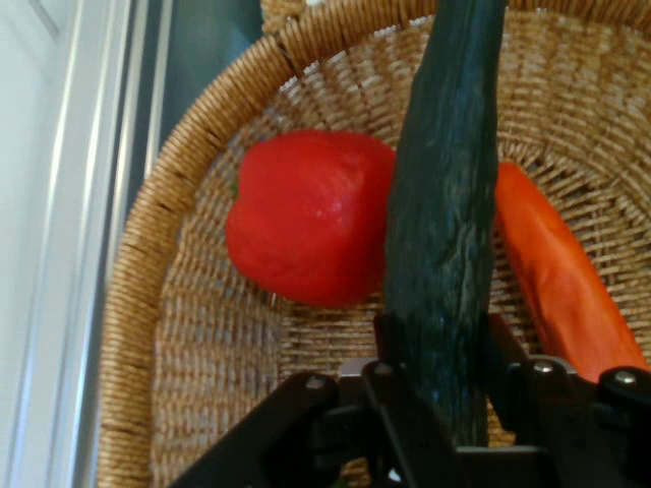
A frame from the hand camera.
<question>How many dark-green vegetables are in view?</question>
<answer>Just one.</answer>
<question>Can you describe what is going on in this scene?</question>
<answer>A black gripper is positioned around a long dark-green vegetable above a woven basket. A rounded red vegetable and a long orange-red one are also in view. A metallic frame or rail runs along the left side.</answer>
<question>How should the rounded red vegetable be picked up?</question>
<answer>Grip it gently around its sides so that its skin isn't bruised or crushed.</answer>
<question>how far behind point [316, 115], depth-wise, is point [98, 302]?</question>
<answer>7.3cm</answer>
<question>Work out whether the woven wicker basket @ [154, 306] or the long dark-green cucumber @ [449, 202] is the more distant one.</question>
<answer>the woven wicker basket</answer>
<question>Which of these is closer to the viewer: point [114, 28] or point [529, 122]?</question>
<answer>point [529, 122]</answer>
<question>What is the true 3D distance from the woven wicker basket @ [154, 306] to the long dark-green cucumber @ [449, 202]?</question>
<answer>14.6cm</answer>
